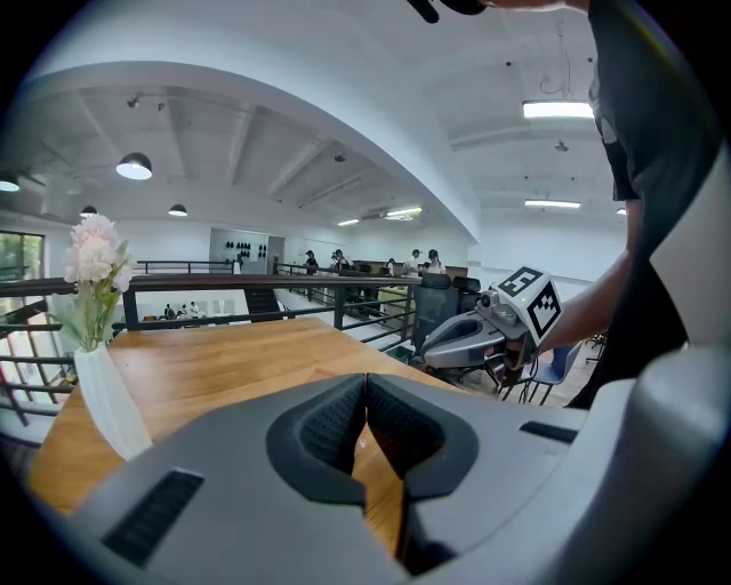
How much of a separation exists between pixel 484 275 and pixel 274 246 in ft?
25.155

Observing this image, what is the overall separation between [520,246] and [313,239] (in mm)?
7288

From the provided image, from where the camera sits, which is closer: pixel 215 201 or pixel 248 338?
pixel 248 338

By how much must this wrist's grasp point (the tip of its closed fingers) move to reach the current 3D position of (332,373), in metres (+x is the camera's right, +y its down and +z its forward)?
(-0.113, 0.212, 0.404)

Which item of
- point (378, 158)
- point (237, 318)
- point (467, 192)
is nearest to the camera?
point (237, 318)

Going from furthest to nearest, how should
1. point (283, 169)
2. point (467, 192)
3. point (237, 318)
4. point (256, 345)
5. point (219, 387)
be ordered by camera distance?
point (283, 169), point (467, 192), point (237, 318), point (256, 345), point (219, 387)

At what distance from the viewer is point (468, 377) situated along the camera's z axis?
198.0 cm

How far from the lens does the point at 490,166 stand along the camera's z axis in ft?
9.802

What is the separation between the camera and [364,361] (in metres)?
0.616

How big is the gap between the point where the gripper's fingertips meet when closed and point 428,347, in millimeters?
141

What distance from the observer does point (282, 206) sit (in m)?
6.254

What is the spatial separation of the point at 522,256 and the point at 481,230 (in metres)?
1.598

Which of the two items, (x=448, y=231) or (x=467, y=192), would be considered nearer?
(x=467, y=192)

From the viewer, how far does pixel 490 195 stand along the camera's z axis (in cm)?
411.5

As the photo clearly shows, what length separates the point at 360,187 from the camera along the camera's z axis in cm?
527.7

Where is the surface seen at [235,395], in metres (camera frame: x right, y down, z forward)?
(-0.325, 0.266, 0.331)

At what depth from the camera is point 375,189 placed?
5.254 metres

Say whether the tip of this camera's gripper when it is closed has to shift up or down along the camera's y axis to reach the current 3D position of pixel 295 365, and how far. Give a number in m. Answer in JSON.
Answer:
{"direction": "down", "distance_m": 0.196}

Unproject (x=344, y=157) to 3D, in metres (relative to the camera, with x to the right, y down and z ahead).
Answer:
(-0.409, -2.544, 2.802)

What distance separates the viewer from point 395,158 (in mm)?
1696

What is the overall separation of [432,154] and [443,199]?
78.9cm

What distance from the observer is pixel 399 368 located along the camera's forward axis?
0.598 m

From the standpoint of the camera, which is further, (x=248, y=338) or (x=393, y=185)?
(x=393, y=185)

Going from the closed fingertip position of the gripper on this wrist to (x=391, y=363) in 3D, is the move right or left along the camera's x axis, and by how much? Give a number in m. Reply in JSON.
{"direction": "right", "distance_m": 0.089}

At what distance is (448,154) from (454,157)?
358 millimetres

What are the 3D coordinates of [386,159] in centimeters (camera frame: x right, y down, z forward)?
(23.9, -150.1, 169.3)

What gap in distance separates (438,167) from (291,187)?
5.389m
